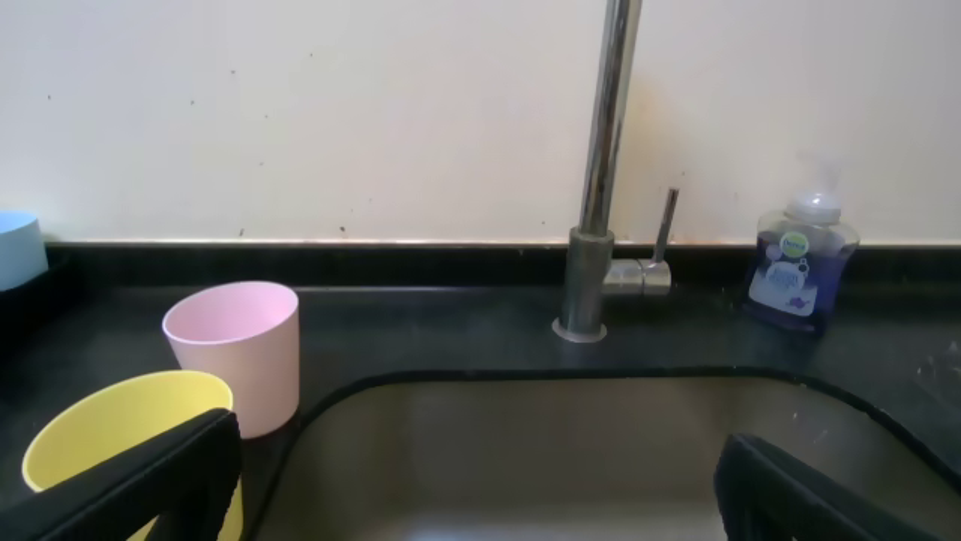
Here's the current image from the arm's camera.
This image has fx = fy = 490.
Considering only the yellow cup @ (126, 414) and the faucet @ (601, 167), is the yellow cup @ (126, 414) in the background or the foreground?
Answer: the foreground
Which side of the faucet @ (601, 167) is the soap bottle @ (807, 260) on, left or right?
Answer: right
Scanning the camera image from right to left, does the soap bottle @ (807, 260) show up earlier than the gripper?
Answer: yes
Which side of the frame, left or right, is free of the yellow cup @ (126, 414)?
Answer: right
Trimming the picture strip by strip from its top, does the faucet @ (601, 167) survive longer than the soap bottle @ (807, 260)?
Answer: no
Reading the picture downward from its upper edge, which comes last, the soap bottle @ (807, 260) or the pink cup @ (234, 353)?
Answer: the pink cup
